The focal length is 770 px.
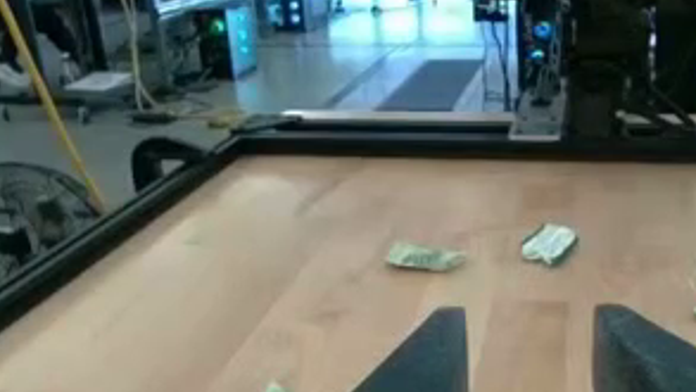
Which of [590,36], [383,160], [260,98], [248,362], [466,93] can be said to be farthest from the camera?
[260,98]

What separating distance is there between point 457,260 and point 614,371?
1.490 ft

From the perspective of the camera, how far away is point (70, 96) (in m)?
4.001

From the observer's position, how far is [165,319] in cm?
50.2

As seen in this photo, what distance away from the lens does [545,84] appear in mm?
738

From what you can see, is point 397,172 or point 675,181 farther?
point 397,172

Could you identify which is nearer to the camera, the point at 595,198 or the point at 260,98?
the point at 595,198

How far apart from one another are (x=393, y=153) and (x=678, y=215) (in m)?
0.302

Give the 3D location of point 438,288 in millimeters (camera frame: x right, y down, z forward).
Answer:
(60, 61, 503)

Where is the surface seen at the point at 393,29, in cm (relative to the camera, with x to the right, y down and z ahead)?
(29.9, -105.4, 488.8)

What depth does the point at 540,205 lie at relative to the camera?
2.041 ft

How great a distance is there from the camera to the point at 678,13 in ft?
1.682

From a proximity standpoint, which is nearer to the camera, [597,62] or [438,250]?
[438,250]

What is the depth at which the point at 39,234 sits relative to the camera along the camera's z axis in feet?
5.617

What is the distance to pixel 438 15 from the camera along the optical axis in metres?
4.879

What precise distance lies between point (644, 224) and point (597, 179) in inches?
4.36

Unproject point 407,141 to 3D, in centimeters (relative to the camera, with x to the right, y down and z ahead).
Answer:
(6.2, -5.5, 78.2)

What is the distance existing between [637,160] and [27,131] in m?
3.865

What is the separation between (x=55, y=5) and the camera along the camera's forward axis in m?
4.050

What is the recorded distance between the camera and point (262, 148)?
83.0 cm

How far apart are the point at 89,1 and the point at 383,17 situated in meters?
1.903

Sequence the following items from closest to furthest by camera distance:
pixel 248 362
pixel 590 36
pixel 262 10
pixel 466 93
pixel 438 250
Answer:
pixel 248 362 < pixel 438 250 < pixel 590 36 < pixel 466 93 < pixel 262 10

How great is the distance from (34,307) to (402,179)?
0.325 metres
